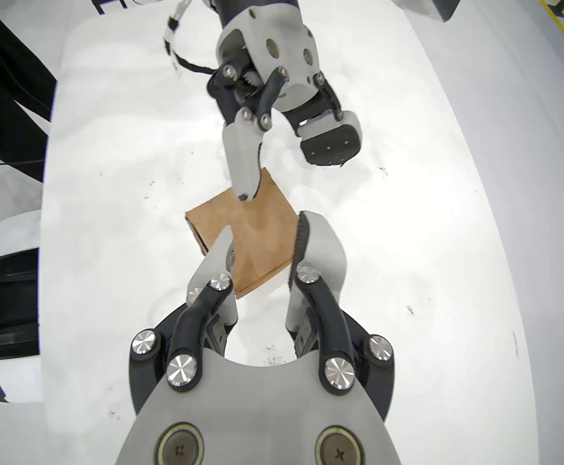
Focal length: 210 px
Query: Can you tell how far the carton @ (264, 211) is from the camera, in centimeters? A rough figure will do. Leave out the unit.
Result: 18
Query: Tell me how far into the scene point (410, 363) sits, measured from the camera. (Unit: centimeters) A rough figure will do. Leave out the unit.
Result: 23
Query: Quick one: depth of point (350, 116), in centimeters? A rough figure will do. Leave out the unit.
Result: 17
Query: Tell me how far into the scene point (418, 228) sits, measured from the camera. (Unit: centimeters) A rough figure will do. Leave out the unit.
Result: 26
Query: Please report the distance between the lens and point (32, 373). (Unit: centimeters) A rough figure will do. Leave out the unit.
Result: 48
